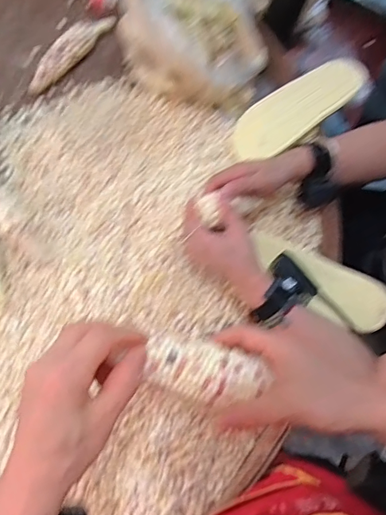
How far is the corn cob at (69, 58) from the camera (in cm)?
79.5
